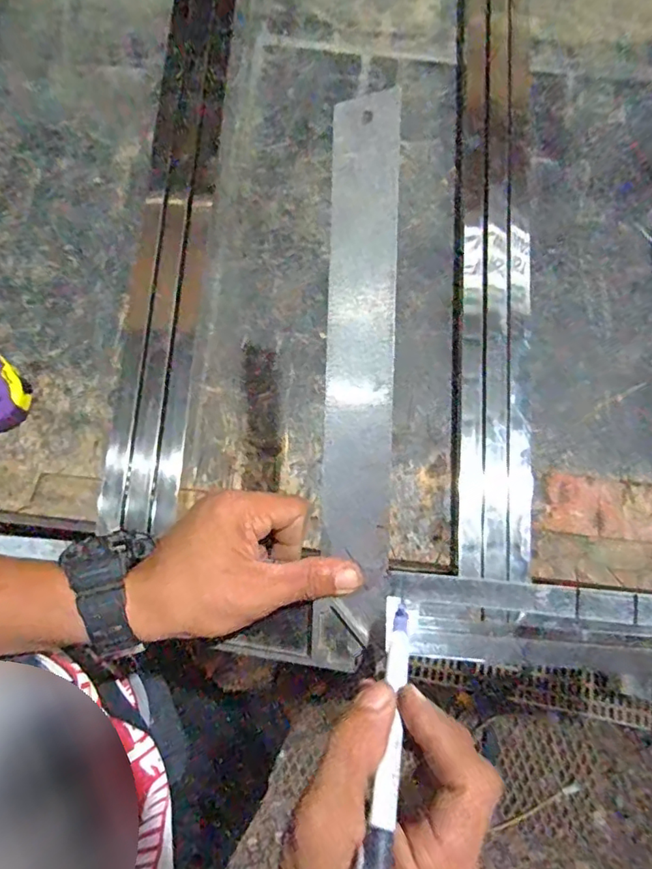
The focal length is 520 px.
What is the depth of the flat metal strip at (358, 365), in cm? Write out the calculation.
Endpoints: (372, 92), (355, 635)
Physical span ≈ 32.9 cm
Span in the image = √((372 − 355)² + (635 − 92)²) = 543 px
Distance = focal length × physical span ÷ span in the image = 520 × 32.9 ÷ 543 = 31.5 cm
